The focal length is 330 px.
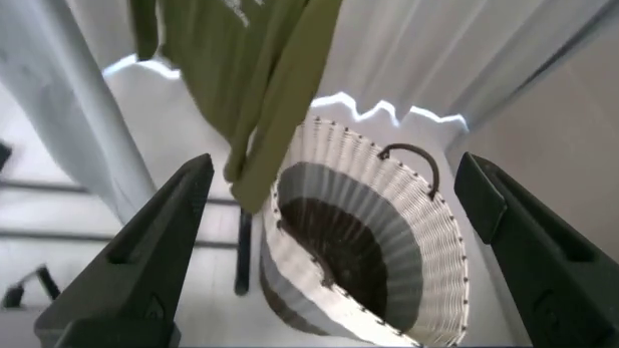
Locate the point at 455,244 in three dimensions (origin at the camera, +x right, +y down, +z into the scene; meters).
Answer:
(0.293, 0.140, 0.645)

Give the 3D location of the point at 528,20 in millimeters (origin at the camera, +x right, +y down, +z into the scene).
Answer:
(731, -513, 1060)

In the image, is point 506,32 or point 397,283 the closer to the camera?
point 397,283

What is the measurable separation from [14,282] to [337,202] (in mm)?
840

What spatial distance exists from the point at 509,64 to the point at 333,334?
115.7 centimetres

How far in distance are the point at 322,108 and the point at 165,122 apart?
24.65 inches

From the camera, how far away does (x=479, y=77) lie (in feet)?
4.19

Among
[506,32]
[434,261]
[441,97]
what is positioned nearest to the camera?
[434,261]

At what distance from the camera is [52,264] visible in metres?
0.84

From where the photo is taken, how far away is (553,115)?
947 mm

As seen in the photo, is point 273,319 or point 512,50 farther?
point 512,50

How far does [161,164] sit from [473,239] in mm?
1162

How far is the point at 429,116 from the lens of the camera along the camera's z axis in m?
1.50

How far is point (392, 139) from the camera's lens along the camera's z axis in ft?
4.63

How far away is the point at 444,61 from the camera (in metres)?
1.19

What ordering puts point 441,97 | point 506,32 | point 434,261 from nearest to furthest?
point 434,261 → point 506,32 → point 441,97

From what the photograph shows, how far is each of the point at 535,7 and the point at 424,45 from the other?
34.8 cm

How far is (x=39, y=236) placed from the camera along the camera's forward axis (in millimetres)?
860

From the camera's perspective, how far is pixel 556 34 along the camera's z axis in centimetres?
109.6

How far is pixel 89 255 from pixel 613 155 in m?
1.40

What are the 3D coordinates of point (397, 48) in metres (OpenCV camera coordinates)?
(0.316, -0.449, 1.150)

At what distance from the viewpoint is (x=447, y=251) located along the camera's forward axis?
0.66 meters

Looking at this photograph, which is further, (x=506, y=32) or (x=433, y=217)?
(x=506, y=32)
